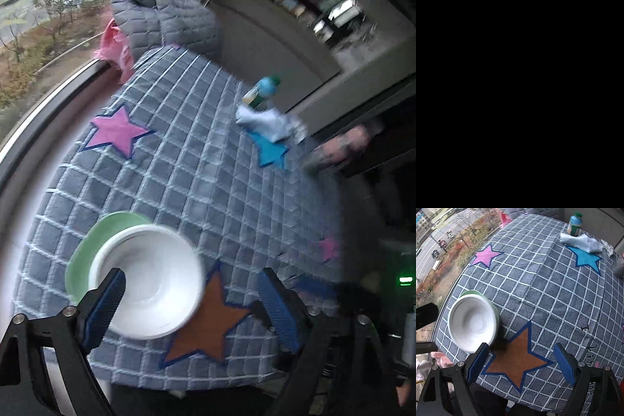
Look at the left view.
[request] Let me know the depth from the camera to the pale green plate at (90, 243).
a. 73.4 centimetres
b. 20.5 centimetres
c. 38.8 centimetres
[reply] b
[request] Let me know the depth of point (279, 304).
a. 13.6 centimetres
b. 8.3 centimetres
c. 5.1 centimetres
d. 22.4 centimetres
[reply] b
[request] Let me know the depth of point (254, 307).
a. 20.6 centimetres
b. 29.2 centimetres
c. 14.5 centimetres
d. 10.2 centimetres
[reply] b
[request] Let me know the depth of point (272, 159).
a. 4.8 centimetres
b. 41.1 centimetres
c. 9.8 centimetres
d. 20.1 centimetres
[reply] b
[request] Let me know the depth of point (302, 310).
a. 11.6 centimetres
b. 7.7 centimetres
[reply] b
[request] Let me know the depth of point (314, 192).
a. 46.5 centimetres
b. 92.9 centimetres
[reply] a
